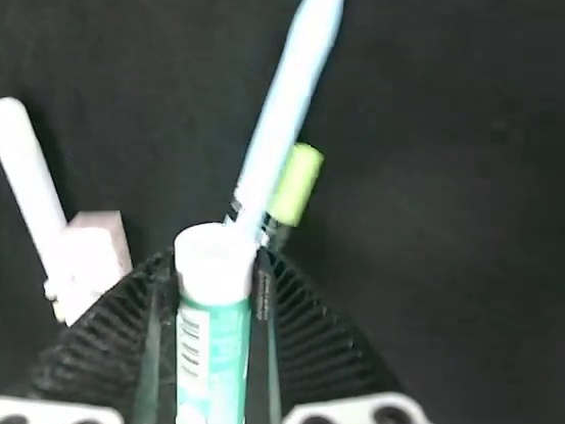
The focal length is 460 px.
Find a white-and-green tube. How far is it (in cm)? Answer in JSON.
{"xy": [214, 343], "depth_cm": 13.0}
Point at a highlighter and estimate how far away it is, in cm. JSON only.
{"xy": [292, 182], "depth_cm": 15.1}
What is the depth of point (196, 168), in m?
0.158
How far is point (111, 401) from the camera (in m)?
0.082
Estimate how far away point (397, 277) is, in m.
0.173
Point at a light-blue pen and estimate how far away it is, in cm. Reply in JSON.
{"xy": [292, 88], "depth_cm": 13.5}
